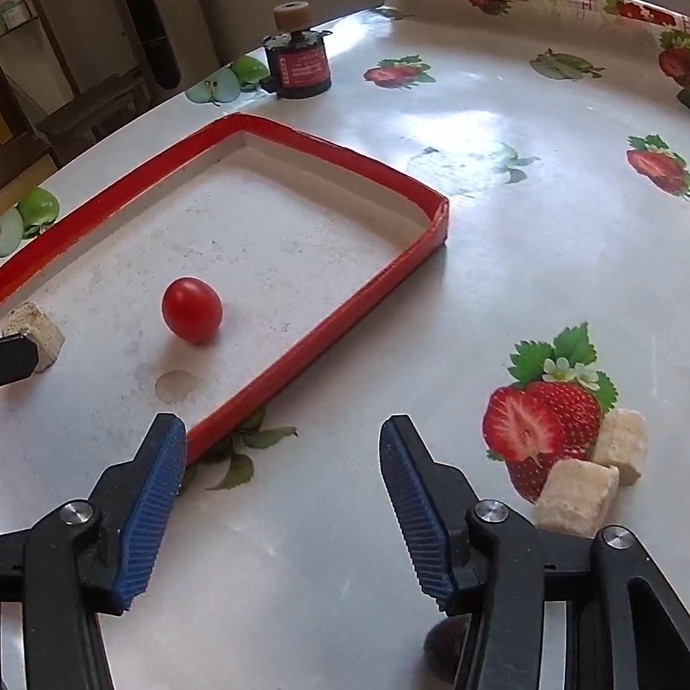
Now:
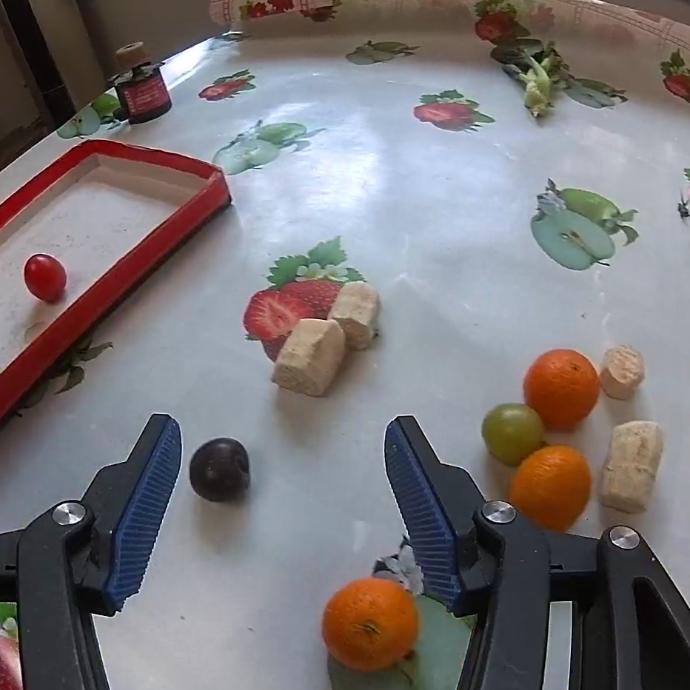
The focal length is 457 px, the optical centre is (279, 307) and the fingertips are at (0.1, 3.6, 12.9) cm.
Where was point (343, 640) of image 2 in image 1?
out of view
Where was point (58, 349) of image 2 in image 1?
[222, 429]
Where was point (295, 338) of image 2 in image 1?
[574, 489]
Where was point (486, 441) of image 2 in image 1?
out of view
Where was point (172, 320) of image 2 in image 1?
[383, 407]
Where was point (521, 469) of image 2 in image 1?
out of view
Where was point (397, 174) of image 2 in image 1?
[631, 243]
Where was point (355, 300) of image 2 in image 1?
[632, 438]
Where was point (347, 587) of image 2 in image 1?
out of view
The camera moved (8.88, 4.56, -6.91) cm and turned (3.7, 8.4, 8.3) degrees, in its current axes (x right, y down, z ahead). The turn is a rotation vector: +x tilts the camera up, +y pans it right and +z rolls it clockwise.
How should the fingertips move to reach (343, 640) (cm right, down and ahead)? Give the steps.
Same point in image 1: out of view, so can't triangulate
Estimated depth ~ 12.1 cm
Right of the camera ~ 2.1 cm
Down from the camera ~ 11.1 cm
Offset = (right, down, depth) - fingertips = (2.1, 11.1, 12.1) - (0.1, 3.6, 12.9) = (2.0, 7.5, -0.8) cm
Would the fingertips close on that exact spot? no
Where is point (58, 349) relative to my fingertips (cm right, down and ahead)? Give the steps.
Same point in image 1: (222, 429)
Lens distortion: noticeable, but triangulation still works here
Corrected for the turn = (222, 429) rotated by (-3.7, -8.4, -8.3) degrees = (172, 477)
Parallax in y = 477 - 349 = 128 px
Pixels from centre = 477 - 307 = 170 px
Depth = (focal length * move down - pixels from centre * move ahead) / parallax = (457 * 4.56 - 170 * (-6.91)) / 128 = (2083.92 - (-1174.7)) / 128 = 3258.62 / 128 = 25.5 cm
Right of the camera ~ -13.6 cm
Down from the camera ~ 2.5 cm
Offset = (right, down, depth) - fingertips = (-13.6, 2.5, 25.5) - (0.1, 3.6, 12.9) = (-13.7, -1.1, 12.6) cm
Would the fingertips close on that exact spot? no
